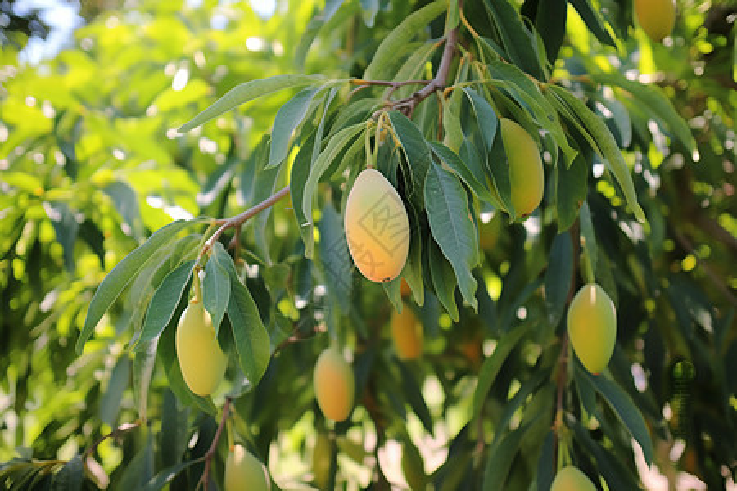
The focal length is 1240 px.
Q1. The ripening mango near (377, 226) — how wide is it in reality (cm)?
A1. My estimate is 5.6 centimetres.

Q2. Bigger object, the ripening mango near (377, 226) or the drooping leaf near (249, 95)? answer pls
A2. The drooping leaf, in real size.

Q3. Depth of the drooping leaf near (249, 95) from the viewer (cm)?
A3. Around 122.9 centimetres.

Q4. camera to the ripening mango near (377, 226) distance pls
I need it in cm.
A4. Around 111.2 centimetres.

